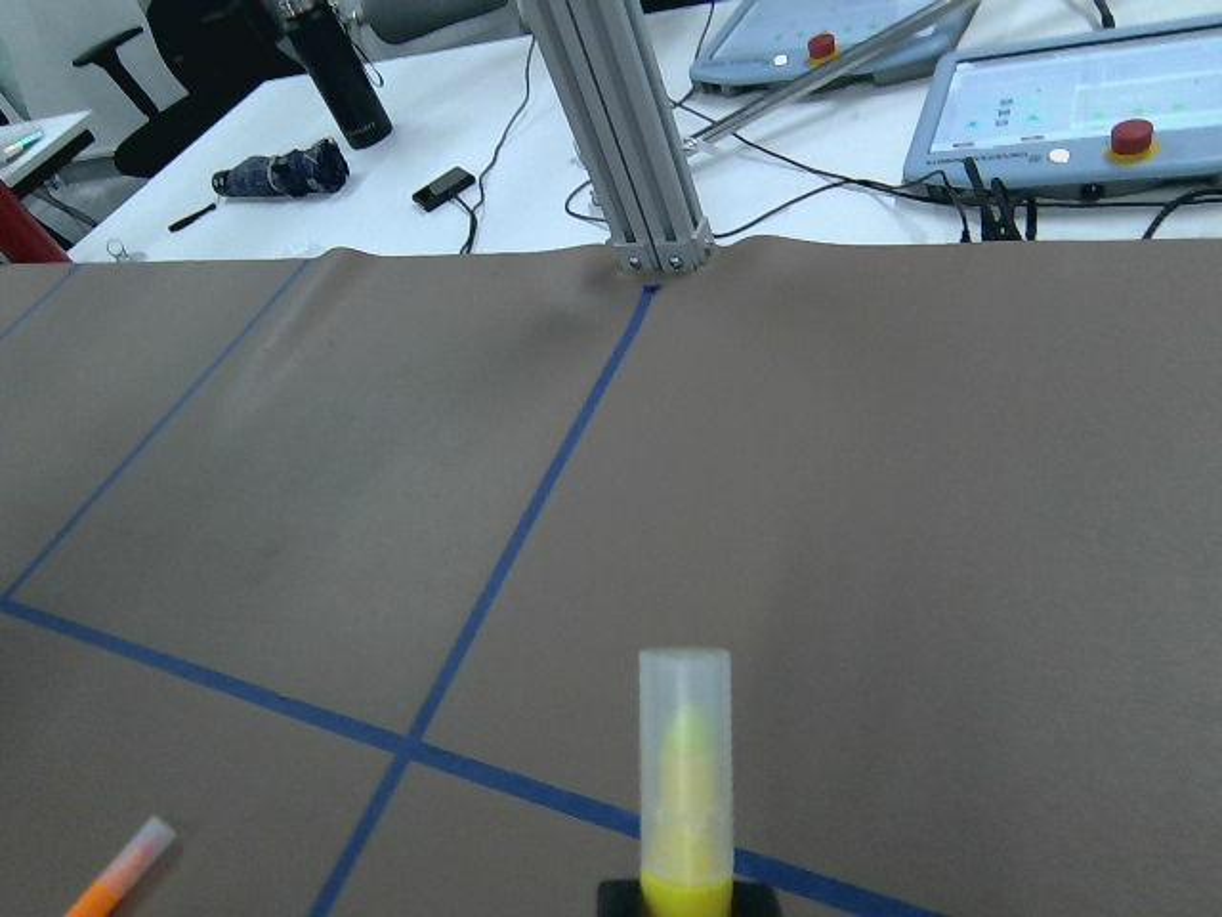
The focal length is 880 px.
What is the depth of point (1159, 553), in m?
0.383
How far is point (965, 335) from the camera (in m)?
0.506
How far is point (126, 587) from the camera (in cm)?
60.8
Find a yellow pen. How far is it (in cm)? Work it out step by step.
Location: (684, 682)
Endpoints: (642, 783), (730, 783)
Span in pixels = 730 − 642 = 88 px
Real span ≈ 1.5 cm
Distance = focal length × real span ÷ span in pixels = 880 × 1.5 ÷ 88 = 15.0 cm
